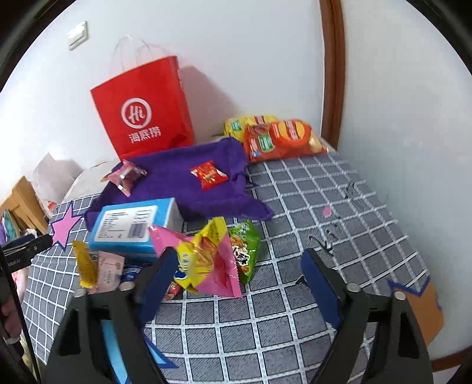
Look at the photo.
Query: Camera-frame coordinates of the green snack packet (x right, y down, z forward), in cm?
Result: (0.6, 4.5, 22.0)
